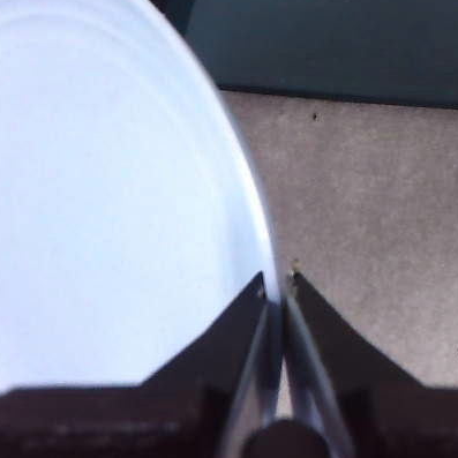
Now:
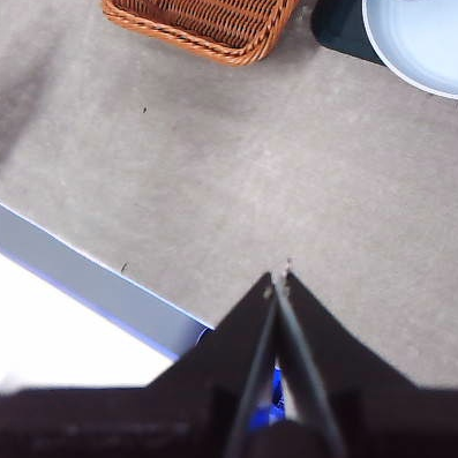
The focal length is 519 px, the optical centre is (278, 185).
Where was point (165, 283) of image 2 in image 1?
hidden
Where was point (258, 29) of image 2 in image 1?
hidden
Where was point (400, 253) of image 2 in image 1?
hidden
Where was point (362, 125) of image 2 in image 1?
hidden
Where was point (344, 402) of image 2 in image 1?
on the gripper
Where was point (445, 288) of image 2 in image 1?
hidden
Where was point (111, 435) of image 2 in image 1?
on the gripper
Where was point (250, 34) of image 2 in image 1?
hidden
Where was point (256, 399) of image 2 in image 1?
on the gripper
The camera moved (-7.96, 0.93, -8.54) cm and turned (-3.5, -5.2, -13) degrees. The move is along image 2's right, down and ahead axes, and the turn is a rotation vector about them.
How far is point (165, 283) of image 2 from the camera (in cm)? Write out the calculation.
Same point in image 1: hidden, so can't triangulate
Depth by eye ≈ 46.4 cm
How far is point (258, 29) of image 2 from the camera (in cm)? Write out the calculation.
Same point in image 1: hidden, so can't triangulate
Depth by eye ≈ 48.7 cm
